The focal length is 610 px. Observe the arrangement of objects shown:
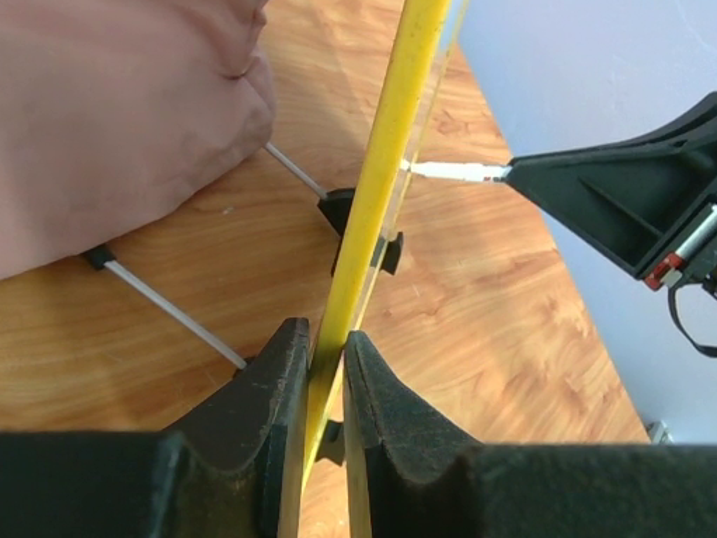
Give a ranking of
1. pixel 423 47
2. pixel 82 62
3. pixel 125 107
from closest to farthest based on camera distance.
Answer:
pixel 423 47, pixel 82 62, pixel 125 107

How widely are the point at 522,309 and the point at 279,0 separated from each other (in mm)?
367

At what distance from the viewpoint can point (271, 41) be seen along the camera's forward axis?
45.9 cm

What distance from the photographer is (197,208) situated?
33.3cm

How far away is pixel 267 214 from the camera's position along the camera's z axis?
37.6cm

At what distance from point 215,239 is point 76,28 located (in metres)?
0.12

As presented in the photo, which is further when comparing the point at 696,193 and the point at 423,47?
the point at 696,193

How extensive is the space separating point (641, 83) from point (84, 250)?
27.86 inches

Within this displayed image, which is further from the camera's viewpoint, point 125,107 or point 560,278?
point 560,278

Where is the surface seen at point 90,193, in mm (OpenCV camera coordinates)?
(-119, -34, 263)

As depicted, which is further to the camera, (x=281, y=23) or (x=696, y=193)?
(x=281, y=23)

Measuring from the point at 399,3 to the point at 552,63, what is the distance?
233 mm

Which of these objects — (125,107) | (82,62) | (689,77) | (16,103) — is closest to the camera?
(16,103)

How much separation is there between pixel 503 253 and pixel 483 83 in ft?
1.07

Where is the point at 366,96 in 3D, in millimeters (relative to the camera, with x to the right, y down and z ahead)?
(7, -154, 541)

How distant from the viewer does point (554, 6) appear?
0.79 m

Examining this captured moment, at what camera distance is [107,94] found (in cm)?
27.1

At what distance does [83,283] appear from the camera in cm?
26.3

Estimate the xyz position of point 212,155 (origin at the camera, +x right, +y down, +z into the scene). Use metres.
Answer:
(-0.082, -0.063, 0.333)

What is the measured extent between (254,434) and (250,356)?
0.807ft

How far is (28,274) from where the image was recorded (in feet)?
0.81

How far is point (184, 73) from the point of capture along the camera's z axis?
1.028 feet

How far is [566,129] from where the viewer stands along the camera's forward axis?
800 mm
